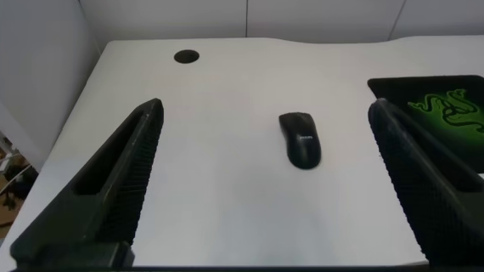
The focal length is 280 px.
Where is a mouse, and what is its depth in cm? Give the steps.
Location: (297, 124)
Endpoints: (286, 144), (317, 136)
Size in the image = √((317 − 286)² + (144 − 136)²) = 32 px
Physical size ≈ 5.1 cm
Depth = focal length × physical size / size in the image = 280 × 5.1 / 32 = 44.6 cm
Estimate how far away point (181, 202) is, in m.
0.38
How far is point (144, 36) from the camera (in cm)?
72.5
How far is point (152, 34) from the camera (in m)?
0.72
